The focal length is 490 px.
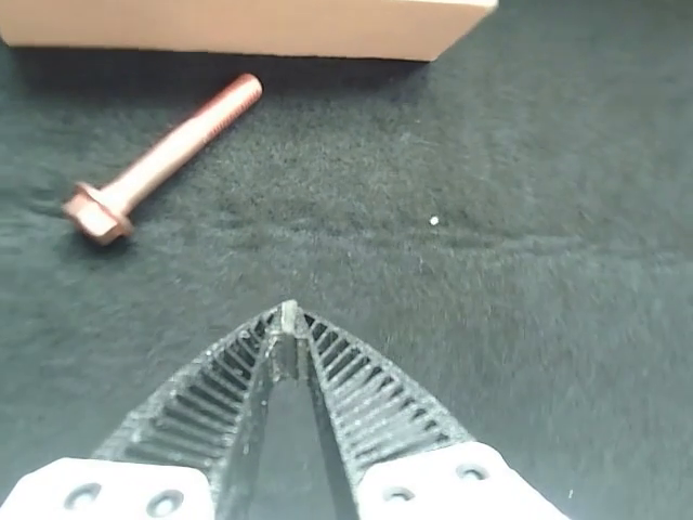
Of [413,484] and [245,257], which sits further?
[245,257]

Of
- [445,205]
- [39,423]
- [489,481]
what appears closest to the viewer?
[489,481]

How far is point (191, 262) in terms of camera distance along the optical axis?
0.492ft

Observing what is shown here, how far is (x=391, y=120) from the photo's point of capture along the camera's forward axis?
18.1 centimetres

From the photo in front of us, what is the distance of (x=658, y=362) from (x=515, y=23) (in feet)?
0.513

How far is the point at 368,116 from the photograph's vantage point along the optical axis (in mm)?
178

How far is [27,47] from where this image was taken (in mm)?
144

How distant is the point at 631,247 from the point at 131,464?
212 mm

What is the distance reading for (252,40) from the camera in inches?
6.38

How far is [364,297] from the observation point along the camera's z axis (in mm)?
168

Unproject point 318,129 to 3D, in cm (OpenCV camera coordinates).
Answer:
(-0.6, -4.2, 17.0)

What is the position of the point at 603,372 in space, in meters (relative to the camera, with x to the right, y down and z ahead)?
(0.107, 0.048, 0.199)

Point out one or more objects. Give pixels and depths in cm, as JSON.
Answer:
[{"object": "loose copper bolt", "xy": [162, 154], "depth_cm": 14.2}]

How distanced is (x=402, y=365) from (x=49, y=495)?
119 millimetres

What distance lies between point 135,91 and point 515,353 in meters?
0.160

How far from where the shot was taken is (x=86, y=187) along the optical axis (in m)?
0.131

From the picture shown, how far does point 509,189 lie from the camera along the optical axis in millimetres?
194
